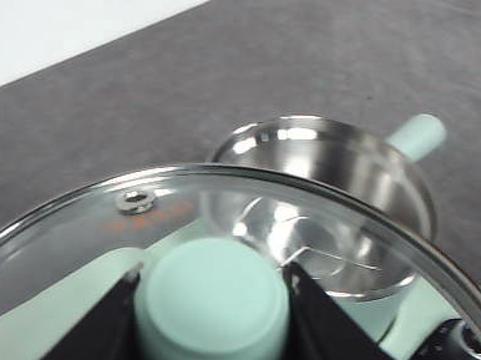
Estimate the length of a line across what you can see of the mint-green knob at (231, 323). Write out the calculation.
Real size: about 2.8 cm
Edges: (137, 323), (287, 323)
Size in the image = 287 - 137 = 150 px
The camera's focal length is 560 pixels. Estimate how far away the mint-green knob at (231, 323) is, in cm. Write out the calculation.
Distance = focal length * real size / size in the image = 560 * 2.8 / 150 = 10.5 cm
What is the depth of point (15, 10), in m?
0.62
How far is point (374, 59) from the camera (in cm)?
74.7
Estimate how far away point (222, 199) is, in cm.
18.9
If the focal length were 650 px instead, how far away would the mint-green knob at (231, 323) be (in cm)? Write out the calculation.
Distance = focal length * real size / size in the image = 650 * 2.8 / 150 = 12.1 cm
